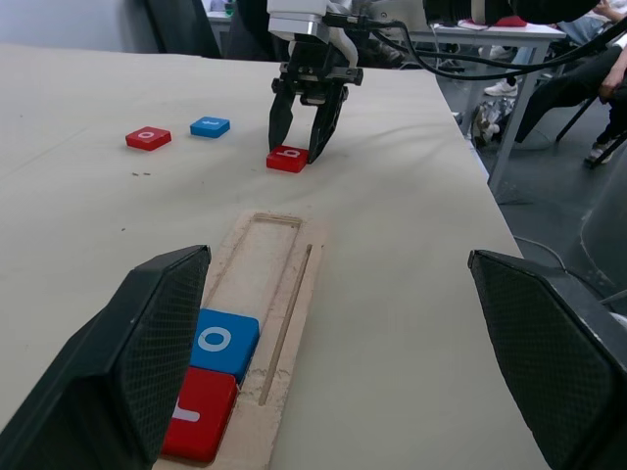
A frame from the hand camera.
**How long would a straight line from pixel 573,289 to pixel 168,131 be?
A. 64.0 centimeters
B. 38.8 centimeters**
B. 38.8 centimeters

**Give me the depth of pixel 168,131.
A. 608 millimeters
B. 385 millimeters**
B. 385 millimeters

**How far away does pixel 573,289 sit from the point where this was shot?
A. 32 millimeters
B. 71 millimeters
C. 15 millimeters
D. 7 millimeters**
B. 71 millimeters

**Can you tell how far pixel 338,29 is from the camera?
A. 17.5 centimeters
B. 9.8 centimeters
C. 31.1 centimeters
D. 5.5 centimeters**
C. 31.1 centimeters

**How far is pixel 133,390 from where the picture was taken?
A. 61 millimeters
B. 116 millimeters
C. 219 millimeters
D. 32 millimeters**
A. 61 millimeters

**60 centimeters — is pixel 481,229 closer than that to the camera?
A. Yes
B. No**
A. Yes

